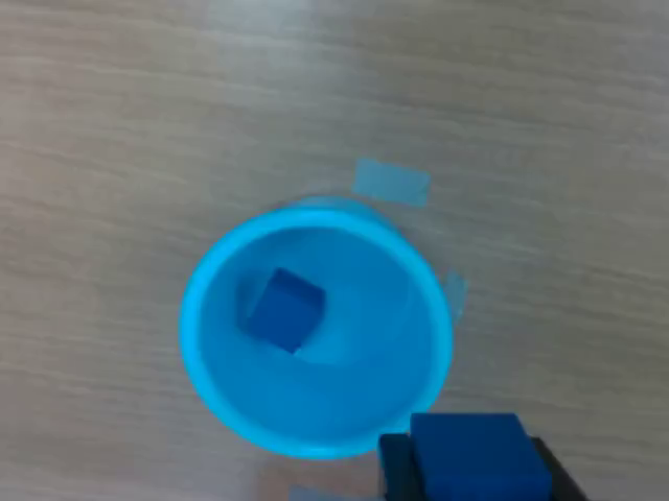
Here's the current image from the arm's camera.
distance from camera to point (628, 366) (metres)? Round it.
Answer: 0.31 metres
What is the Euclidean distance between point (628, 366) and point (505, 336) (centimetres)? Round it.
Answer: 6 centimetres
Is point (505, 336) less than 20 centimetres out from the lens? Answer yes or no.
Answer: no
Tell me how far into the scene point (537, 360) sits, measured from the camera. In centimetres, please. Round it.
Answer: 31 centimetres
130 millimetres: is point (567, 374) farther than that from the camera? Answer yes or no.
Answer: yes
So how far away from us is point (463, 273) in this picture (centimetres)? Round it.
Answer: 30 centimetres
